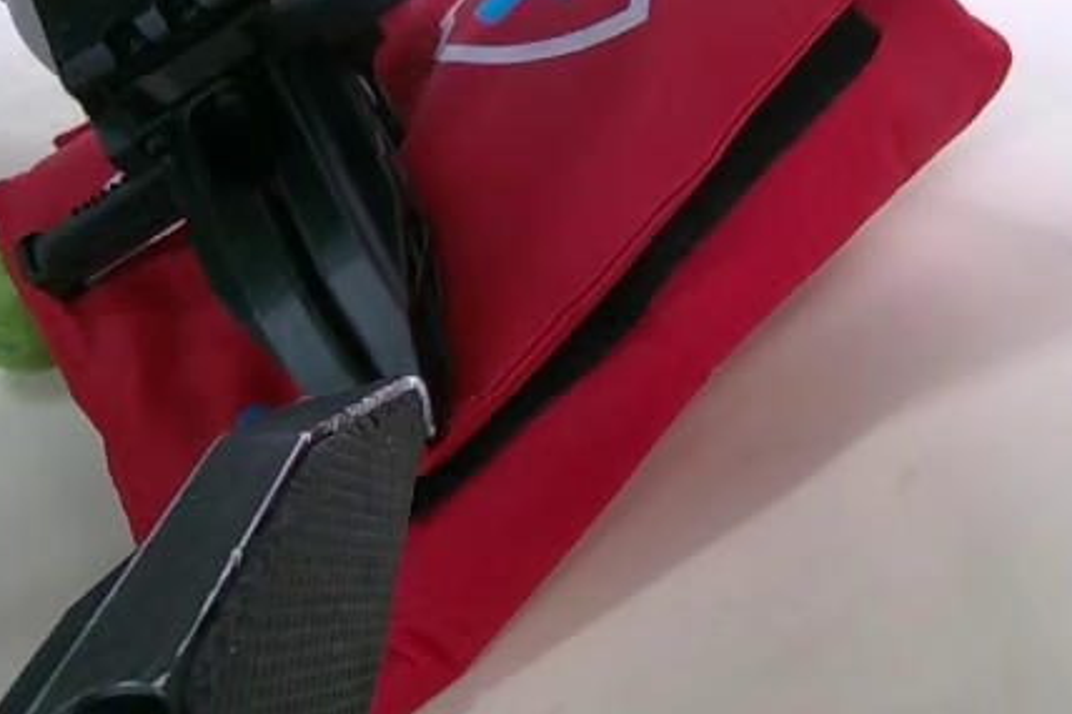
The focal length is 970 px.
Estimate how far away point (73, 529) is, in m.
0.181
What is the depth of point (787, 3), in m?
0.169
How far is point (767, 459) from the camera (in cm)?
17.9
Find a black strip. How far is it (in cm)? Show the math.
Location: (847, 43)
Endpoints: (427, 513), (871, 22)
Span in the image = sqrt((871 - 427)^2 + (513 - 22)^2) = 662 px
Actual span: about 12.0 cm
Depth = focal length * actual span / span in the image = 970 * 12.0 / 662 = 17.6 cm
